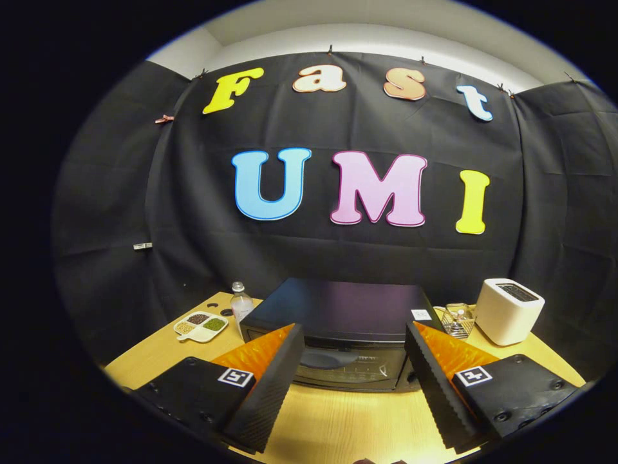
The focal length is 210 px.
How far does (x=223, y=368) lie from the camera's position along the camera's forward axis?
0.236ft

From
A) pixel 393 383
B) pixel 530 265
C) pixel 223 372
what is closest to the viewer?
pixel 223 372

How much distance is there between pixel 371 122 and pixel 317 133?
0.738ft

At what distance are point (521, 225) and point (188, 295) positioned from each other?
1.657 meters

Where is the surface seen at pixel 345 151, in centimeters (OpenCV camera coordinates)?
(12.4, -35.4, 74.1)

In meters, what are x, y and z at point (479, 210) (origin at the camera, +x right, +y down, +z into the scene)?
(0.706, -0.117, 0.670)

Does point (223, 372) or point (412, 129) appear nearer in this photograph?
point (223, 372)

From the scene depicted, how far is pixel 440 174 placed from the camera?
2.257 ft

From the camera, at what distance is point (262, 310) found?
1.078ft

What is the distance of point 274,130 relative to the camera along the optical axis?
2.520ft

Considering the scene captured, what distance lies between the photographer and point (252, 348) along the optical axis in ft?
0.341

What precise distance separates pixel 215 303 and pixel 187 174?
0.641 metres

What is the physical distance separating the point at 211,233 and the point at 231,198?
181 mm

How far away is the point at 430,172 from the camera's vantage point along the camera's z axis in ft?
2.276

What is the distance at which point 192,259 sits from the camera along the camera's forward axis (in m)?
0.827

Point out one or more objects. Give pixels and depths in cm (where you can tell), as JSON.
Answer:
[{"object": "small clear bottle", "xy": [240, 299]}, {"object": "small clear glass container", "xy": [456, 320]}, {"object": "white divided dish", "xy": [201, 325], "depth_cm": 49.7}]

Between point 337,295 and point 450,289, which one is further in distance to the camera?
point 450,289

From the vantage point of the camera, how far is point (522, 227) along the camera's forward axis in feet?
2.061
